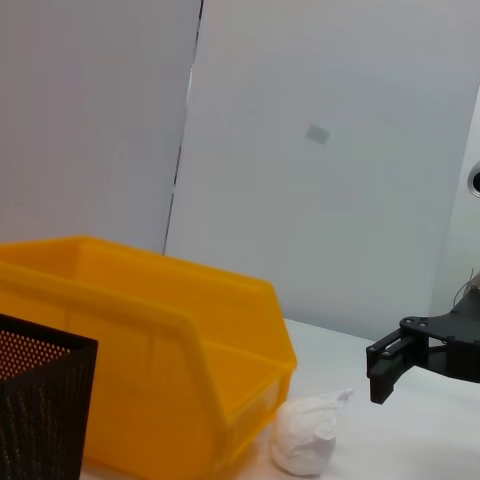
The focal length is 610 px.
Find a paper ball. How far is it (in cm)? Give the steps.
Pixel: (305, 435)
Endpoints: (277, 417), (335, 437)
Span in the image = sqrt((335 - 277)**2 + (437 - 417)**2) = 61 px
Actual span ~ 4.4 cm
Depth = focal length * actual span / span in the image = 610 * 4.4 / 61 = 44.0 cm
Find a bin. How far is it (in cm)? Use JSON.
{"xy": [151, 341], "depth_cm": 37.2}
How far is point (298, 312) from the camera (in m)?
0.889
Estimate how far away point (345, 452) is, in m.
0.494
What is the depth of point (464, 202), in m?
2.386
